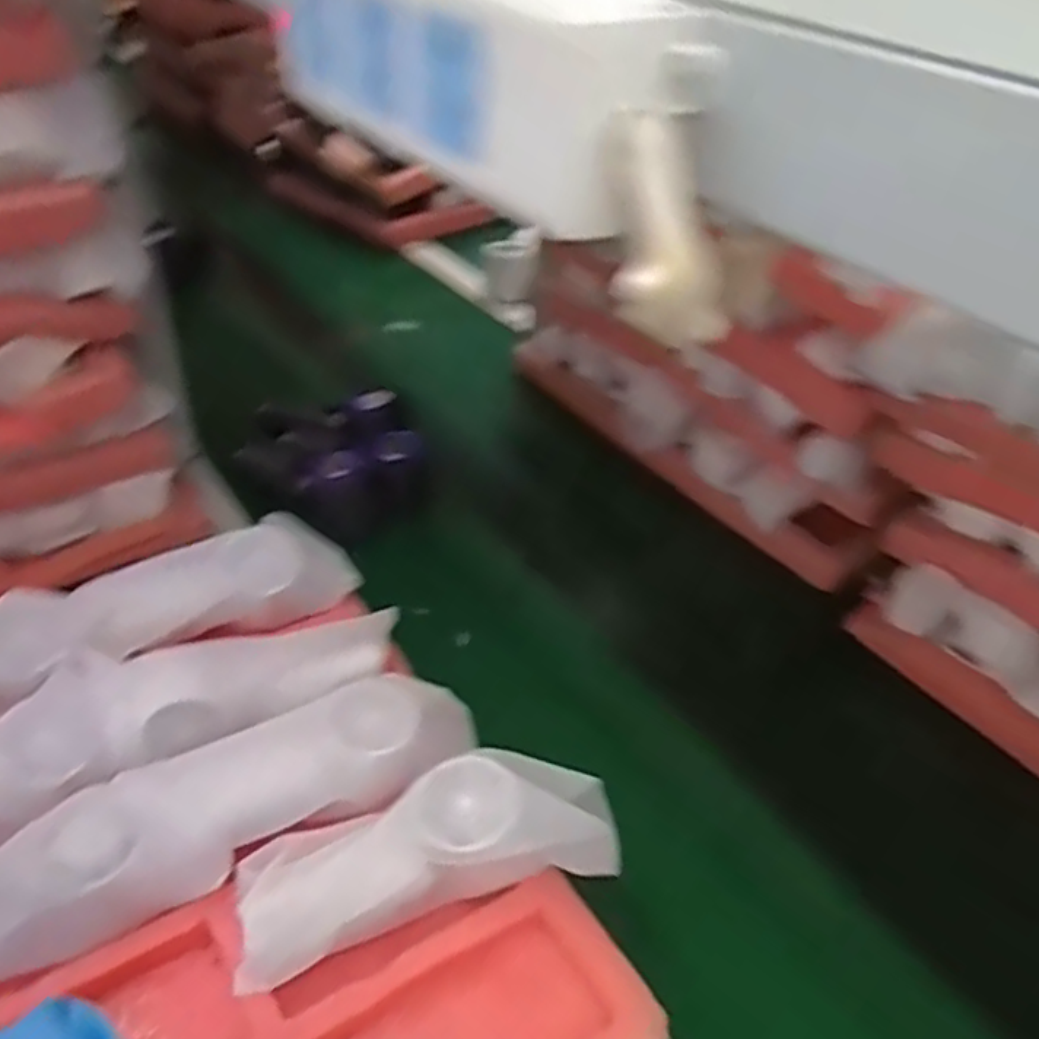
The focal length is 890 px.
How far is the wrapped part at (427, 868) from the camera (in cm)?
46.7
